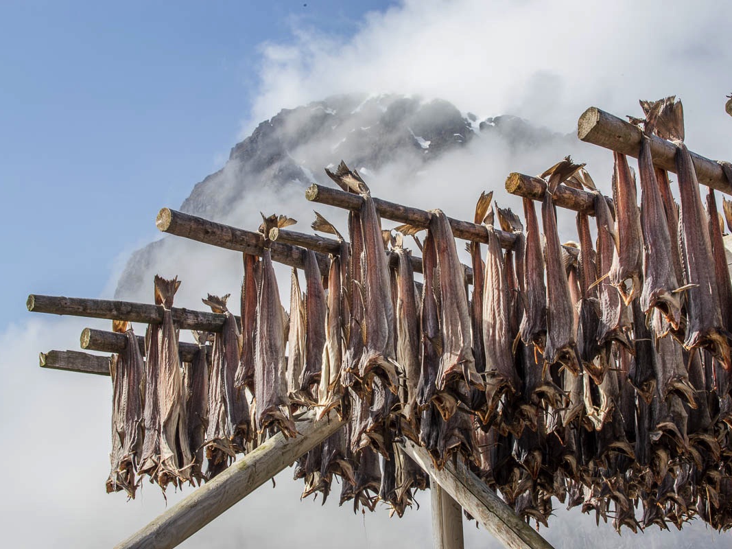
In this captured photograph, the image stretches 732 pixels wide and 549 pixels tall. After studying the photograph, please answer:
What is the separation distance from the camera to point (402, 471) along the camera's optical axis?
6452mm

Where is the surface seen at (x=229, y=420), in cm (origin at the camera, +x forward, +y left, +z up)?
(542, 92, -98)

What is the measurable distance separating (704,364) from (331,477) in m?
2.82

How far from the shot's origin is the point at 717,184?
4430mm

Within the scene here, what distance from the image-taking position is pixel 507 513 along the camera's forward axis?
555 cm

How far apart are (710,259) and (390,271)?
6.75 feet

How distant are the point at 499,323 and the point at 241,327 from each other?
1.65m

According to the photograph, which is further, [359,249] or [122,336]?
[122,336]

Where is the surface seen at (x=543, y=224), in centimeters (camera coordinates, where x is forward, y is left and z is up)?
(438, -97, 27)

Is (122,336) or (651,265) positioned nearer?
(651,265)

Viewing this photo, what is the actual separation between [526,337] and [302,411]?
5.74 ft

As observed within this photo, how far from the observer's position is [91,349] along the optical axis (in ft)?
20.2

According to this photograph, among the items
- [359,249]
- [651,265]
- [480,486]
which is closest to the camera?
[651,265]

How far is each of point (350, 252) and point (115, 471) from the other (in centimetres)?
272

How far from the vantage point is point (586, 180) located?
4806 mm

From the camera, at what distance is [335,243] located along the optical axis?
5142 millimetres

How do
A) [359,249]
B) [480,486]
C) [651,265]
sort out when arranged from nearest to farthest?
[651,265] < [359,249] < [480,486]

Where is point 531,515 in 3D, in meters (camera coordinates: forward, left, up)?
(6.43, -1.33, -1.94)

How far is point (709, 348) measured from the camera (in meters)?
3.93

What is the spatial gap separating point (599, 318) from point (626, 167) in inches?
31.5

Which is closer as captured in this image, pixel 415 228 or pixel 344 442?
pixel 415 228

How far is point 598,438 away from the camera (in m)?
5.31

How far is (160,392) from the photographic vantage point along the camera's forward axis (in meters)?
5.86
